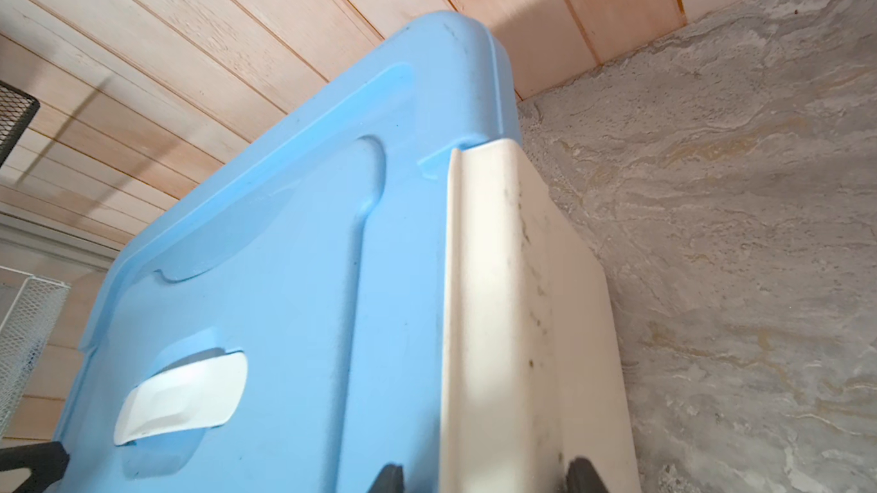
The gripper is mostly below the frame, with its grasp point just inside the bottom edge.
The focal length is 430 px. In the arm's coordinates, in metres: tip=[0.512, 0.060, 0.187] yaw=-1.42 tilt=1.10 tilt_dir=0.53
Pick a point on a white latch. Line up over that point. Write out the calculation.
White latch: pixel (497, 331)
Where the gripper would land: (477, 486)
Offset right in the picture: about 0.011 m
Offset up in the picture: about 0.028 m
Picture right, in the arm's axes = (cos(yaw), sin(yaw)) = (cos(-1.42), sin(-1.42)) = (0.150, -0.989)
Picture up, in the arm's axes = (-sin(yaw), cos(yaw)) = (0.989, 0.150)
Move = offset right * picture right + offset up * picture up = 0.011 * (0.150, -0.989) + 0.028 * (0.989, 0.150) = (0.029, -0.007) m
New position = tip + move = (0.512, 0.060) + (0.029, -0.007) = (0.541, 0.053) m
Length of the move = sqrt(0.029^2 + (-0.007)^2) = 0.030 m
Lined up already (within 0.02 m)? 0.030 >= 0.02, so no
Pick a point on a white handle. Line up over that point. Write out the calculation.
White handle: pixel (178, 397)
Where the gripper would land: (477, 486)
Offset right in the picture: about -0.151 m
Offset up in the picture: about 0.034 m
Picture right, in the arm's axes = (cos(yaw), sin(yaw)) = (cos(-1.42), sin(-1.42)) = (0.150, -0.989)
Picture up, in the arm's axes = (-sin(yaw), cos(yaw)) = (0.989, 0.150)
Move = offset right * picture right + offset up * picture up = -0.151 * (0.150, -0.989) + 0.034 * (0.989, 0.150) = (0.011, 0.154) m
New position = tip + move = (0.512, 0.060) + (0.011, 0.154) = (0.523, 0.214) m
Length of the move = sqrt(0.011^2 + 0.154^2) = 0.154 m
Lined up already (within 0.02 m)? 0.154 >= 0.02, so no
